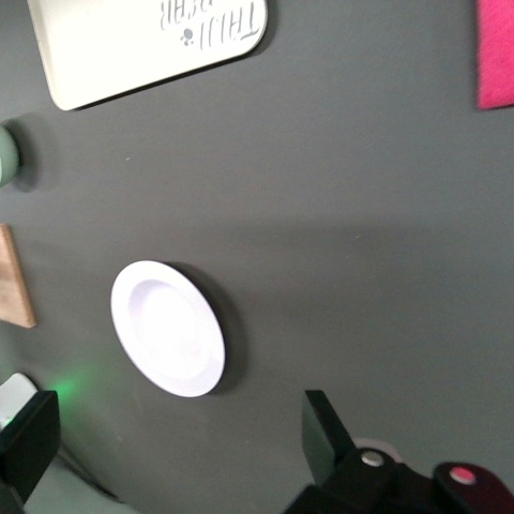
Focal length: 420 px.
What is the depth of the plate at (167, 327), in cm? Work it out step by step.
Real size ≈ 21.9 cm
Opposite edges: (126, 267), (209, 391)
Apparent size = √((209 - 126)² + (391 - 267)²) = 149 px
Distance from the camera = focal length × real size / apparent size = 420 × 21.9 / 149 = 61.7 cm
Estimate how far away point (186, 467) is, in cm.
75.3
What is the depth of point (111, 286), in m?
0.720
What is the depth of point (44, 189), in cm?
75.2
